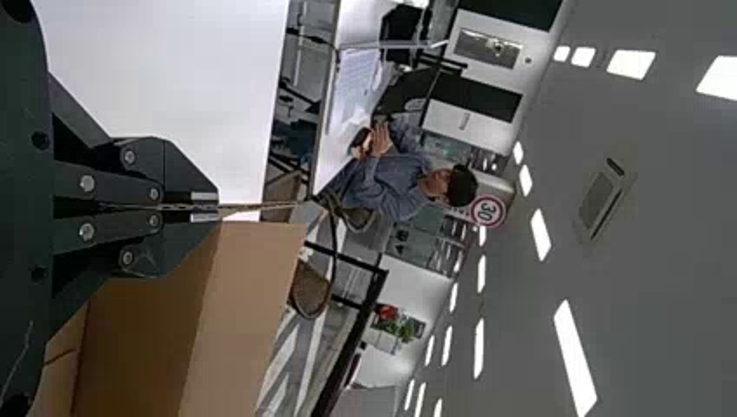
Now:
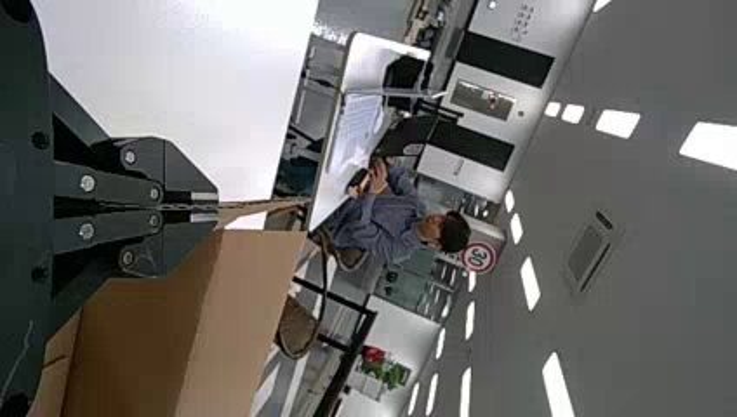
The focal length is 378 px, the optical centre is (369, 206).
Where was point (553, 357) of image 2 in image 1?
[564, 304]
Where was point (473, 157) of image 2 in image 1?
[479, 109]
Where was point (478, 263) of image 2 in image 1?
[488, 217]
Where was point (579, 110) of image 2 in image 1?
[590, 52]
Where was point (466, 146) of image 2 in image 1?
[471, 99]
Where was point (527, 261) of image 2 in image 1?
[537, 213]
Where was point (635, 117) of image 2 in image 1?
[649, 56]
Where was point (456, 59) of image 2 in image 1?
[458, 7]
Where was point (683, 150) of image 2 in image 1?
[701, 88]
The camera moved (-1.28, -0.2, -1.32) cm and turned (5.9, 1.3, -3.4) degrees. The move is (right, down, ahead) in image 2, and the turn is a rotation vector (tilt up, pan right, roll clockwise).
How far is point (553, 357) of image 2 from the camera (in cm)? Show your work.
Match in image 1: (564, 304)
Lens distortion: small
Without the rotation = (564, 304) rotated by (-5.9, -1.3, 3.4) degrees = (552, 357)
Parallax in x = 552 - 553 = -1 px, too small to triangulate
Depth ≈ 338.0 cm
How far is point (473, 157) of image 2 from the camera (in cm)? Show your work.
Match in image 1: (479, 109)
Lens distortion: small
Without the rotation = (479, 109) rotated by (-5.9, -1.3, 3.4) degrees = (472, 156)
Parallax in x = 472 - 473 = -1 px, too small to triangulate
Depth ≈ 759.4 cm
